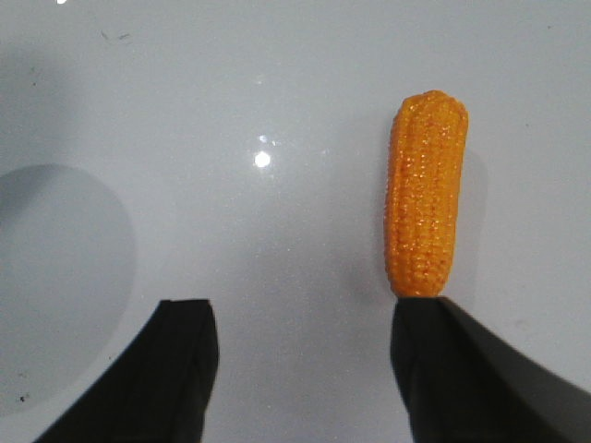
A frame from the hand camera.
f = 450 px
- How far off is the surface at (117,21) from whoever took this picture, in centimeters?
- roughly 42.5 cm
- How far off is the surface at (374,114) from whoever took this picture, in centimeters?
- roughly 33.4 cm
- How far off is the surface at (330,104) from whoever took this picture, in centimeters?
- roughly 34.5 cm
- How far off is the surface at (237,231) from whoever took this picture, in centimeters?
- roughly 31.8 cm
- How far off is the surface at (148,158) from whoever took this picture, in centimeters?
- roughly 35.7 cm
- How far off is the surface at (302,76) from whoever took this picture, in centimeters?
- roughly 36.0 cm
